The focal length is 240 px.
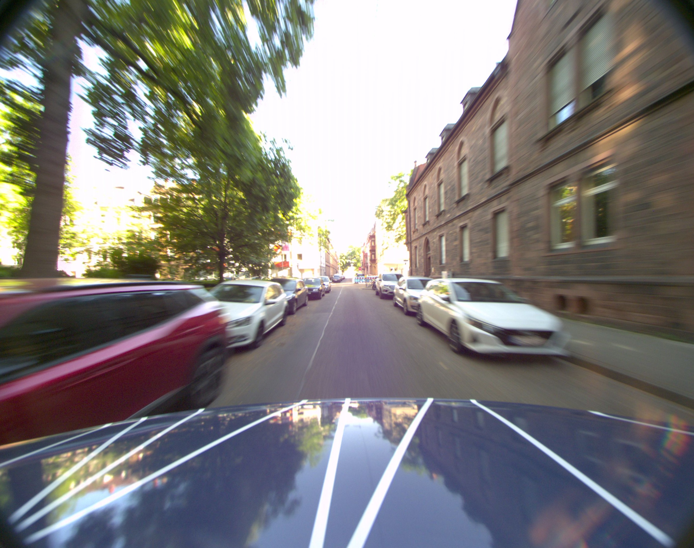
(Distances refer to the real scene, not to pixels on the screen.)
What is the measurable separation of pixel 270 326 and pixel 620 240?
27.6ft

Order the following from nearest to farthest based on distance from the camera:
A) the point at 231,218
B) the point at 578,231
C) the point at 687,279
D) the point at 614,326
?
the point at 687,279 < the point at 614,326 < the point at 578,231 < the point at 231,218

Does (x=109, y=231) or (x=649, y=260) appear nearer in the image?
(x=649, y=260)

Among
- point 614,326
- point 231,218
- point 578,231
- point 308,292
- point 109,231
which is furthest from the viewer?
point 109,231

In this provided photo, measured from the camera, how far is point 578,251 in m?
6.49

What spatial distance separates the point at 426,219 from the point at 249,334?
18516mm

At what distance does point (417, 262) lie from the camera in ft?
77.3

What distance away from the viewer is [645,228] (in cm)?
499

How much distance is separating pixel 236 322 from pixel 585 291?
840 centimetres

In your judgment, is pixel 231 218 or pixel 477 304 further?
pixel 231 218

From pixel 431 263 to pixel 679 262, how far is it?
14.4 meters

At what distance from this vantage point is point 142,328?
7.73ft

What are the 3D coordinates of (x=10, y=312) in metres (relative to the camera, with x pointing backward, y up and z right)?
(-1.69, -0.24, -2.34)

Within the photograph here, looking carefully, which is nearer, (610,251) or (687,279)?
(687,279)

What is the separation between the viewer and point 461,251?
1397 cm

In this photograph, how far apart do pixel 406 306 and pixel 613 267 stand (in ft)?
17.7

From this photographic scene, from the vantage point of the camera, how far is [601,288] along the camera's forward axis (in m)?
5.80

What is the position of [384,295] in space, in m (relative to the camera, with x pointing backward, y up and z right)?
(-14.62, -1.10, 2.20)

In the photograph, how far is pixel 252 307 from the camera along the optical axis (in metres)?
5.84

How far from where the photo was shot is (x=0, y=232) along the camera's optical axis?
2701 centimetres

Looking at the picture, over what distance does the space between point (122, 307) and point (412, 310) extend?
25.6 feet

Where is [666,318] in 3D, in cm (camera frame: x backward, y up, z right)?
(-463, -79, 605)

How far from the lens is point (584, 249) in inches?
253
